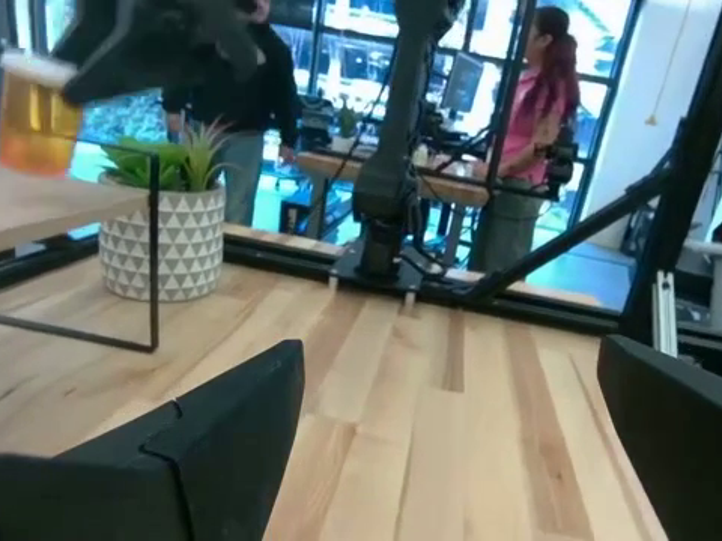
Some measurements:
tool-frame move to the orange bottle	left: 0.230 m, then up: 0.049 m, then forward: 0.204 m
